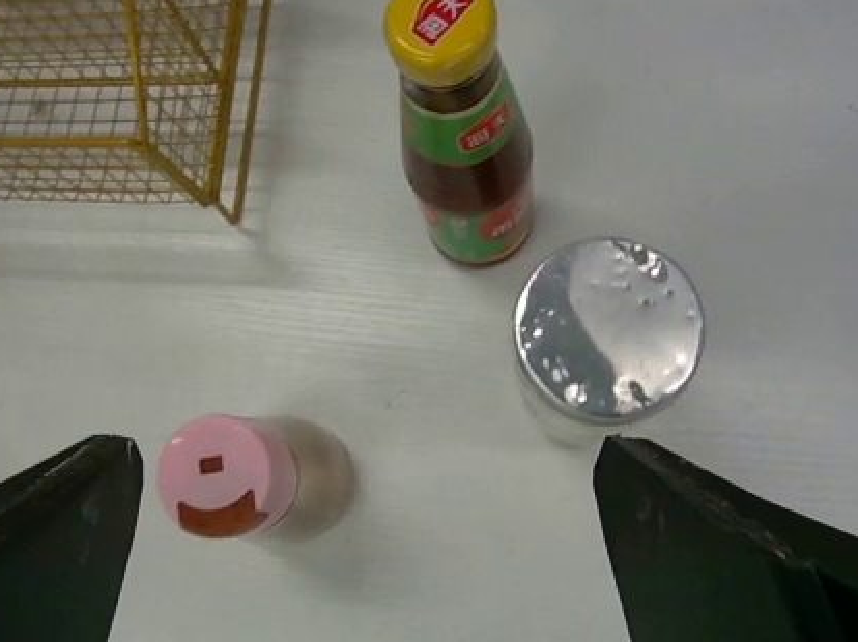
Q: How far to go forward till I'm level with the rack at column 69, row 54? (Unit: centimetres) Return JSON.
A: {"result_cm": 35.9}
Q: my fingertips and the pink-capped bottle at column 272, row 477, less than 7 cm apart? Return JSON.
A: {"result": false}
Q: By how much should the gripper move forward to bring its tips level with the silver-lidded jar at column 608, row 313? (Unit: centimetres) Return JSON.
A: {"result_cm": 8.8}
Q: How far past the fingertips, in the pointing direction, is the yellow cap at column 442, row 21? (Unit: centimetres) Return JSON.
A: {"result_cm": 14.0}
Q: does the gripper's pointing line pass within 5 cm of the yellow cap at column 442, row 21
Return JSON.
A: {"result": true}
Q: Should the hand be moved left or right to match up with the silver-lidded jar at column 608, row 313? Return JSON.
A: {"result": "right"}
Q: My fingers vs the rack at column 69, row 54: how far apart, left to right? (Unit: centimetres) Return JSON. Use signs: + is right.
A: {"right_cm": -17.7}
